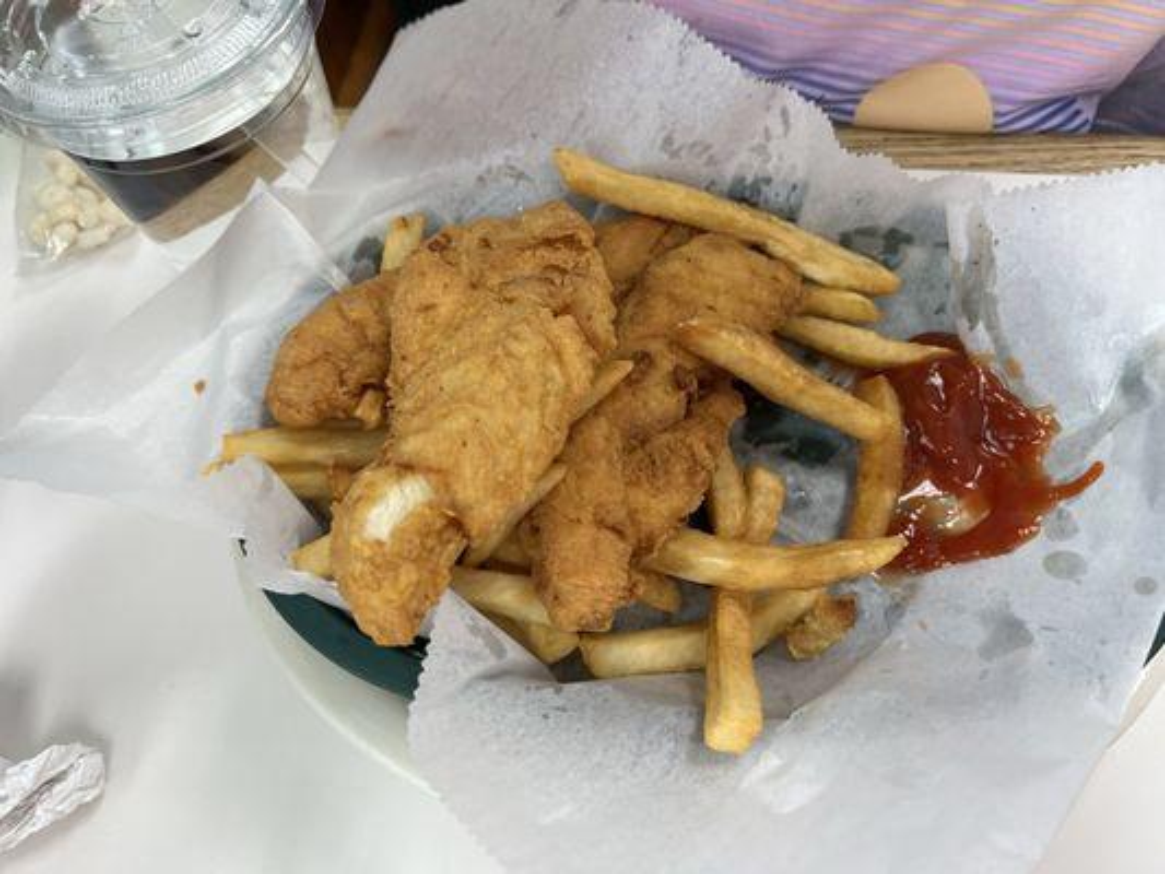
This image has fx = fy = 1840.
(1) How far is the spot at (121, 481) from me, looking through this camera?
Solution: About 46.3 cm.
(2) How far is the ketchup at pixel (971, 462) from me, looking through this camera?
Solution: About 48.6 cm.
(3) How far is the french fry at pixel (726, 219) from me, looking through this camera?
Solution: About 49.0 cm.
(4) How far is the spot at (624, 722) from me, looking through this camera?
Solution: About 43.6 cm.
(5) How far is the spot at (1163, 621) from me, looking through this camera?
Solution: About 44.8 cm.
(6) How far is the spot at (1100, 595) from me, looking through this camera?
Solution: About 45.2 cm.
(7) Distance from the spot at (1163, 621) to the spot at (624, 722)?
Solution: Best guess: 13.4 cm.
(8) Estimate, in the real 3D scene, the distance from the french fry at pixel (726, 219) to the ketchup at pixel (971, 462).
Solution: Somewhere around 9.1 cm.
